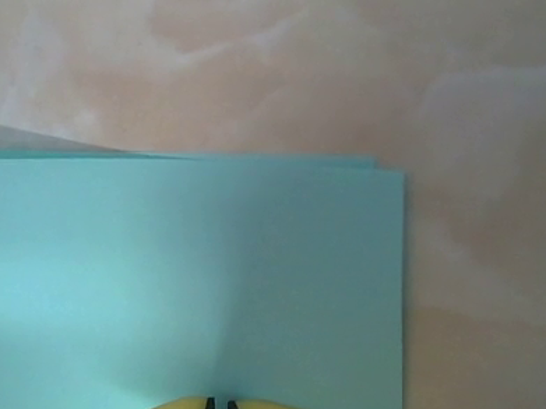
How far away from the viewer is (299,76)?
70 mm

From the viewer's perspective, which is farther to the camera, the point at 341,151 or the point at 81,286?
the point at 81,286

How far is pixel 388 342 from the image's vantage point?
7.3cm

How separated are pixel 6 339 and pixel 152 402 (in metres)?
0.040

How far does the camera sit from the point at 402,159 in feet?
0.218

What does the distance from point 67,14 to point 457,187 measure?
6.5 cm

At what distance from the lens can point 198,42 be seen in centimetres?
7.6

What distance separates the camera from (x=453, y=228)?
0.066 m

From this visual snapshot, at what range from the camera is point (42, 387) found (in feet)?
0.367

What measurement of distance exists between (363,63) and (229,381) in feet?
0.174

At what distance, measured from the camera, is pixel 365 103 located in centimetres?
6.7

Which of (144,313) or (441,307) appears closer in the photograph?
(441,307)

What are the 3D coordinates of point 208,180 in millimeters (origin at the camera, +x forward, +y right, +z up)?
(79, -9, 3)

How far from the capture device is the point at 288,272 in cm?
7.7

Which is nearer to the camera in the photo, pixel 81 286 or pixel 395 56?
pixel 395 56

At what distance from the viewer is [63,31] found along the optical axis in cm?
8.8

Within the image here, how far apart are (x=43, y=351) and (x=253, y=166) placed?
65 millimetres

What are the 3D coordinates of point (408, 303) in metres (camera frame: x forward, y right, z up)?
(0.071, 0.017, -0.013)

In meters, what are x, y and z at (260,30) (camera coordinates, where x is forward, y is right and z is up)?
(0.071, -0.002, 0.022)

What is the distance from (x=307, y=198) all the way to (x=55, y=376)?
0.071 m

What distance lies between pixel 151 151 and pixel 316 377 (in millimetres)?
42
